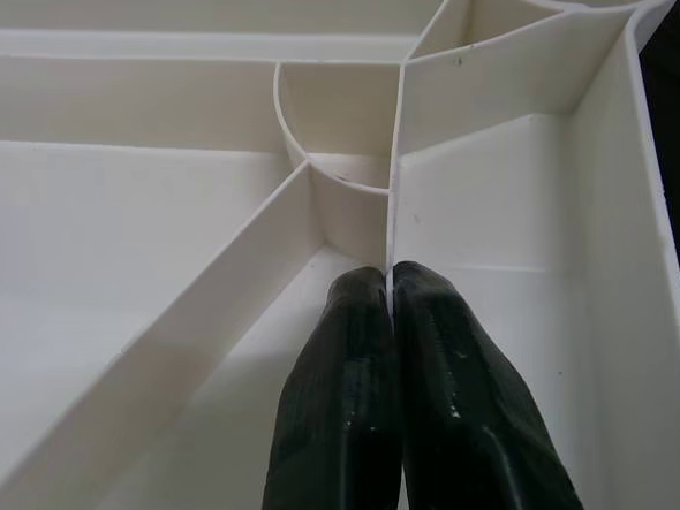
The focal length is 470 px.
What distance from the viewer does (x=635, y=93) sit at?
0.345 ft

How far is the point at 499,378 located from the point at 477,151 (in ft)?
0.315

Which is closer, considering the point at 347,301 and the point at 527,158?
the point at 347,301

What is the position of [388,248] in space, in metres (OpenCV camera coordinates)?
(0.010, -0.002, 0.097)

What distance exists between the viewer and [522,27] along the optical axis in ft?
0.427

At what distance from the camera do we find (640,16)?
11.7 cm

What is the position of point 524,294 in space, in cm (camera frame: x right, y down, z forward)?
(4.8, 1.0, 12.0)

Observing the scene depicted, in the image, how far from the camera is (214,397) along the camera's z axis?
117mm

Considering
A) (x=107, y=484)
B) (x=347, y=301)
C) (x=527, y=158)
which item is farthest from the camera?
(x=527, y=158)

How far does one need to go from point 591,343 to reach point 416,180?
6.5 centimetres

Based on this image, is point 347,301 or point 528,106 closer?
point 347,301

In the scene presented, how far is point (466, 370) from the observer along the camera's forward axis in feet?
0.201

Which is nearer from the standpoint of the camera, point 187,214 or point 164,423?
point 164,423

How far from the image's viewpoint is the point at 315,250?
0.132 m

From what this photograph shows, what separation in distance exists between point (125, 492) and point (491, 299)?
0.319 feet

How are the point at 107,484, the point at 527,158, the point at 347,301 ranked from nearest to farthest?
the point at 347,301 → the point at 107,484 → the point at 527,158

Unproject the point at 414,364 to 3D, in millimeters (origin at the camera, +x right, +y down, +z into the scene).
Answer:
(11, 16, 67)

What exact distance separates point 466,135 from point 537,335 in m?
0.066

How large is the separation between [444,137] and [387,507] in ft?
0.363

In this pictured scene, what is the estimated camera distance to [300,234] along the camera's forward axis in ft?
0.405

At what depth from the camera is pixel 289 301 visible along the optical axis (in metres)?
0.126

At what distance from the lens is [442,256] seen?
0.414 feet
